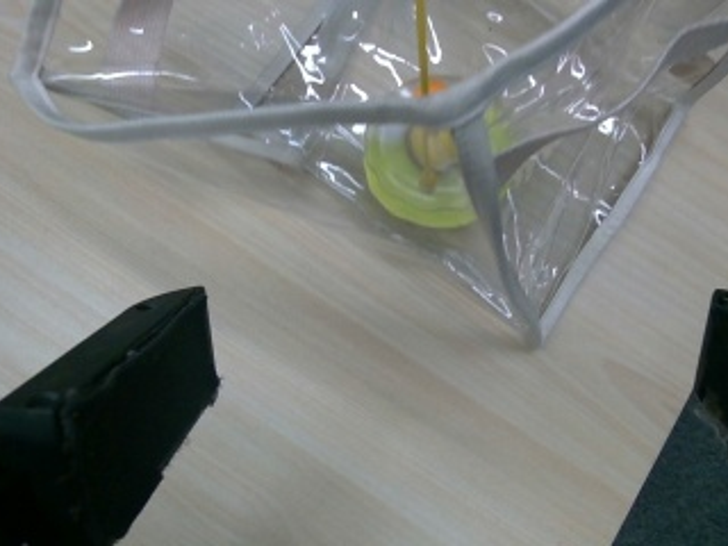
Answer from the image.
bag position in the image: (210, 78)
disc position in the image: (428, 180)
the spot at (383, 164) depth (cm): 30.4
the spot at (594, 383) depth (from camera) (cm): 30.0
